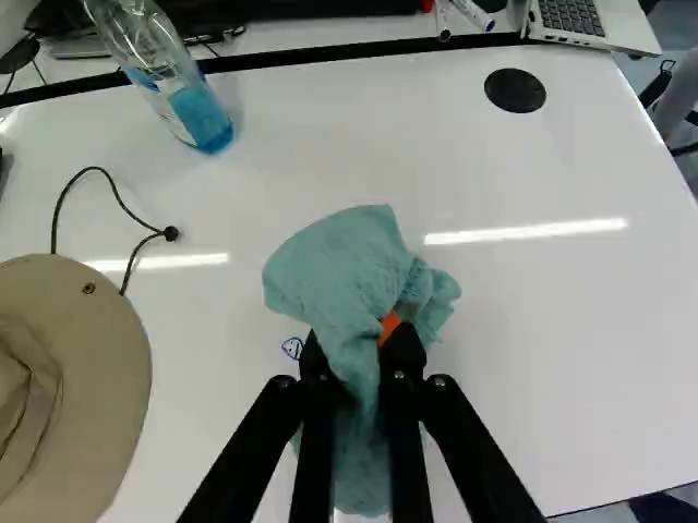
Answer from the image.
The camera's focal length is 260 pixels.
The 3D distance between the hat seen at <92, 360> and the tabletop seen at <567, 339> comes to 49.5 cm.
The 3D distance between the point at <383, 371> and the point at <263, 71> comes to 47.8 cm.
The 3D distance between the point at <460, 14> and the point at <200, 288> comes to 58.4 cm.
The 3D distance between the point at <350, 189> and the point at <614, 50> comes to 49.1 cm.
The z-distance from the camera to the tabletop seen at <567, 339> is 27.0 cm.
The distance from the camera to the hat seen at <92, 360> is 26.4 cm.
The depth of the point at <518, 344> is 26.9 cm.
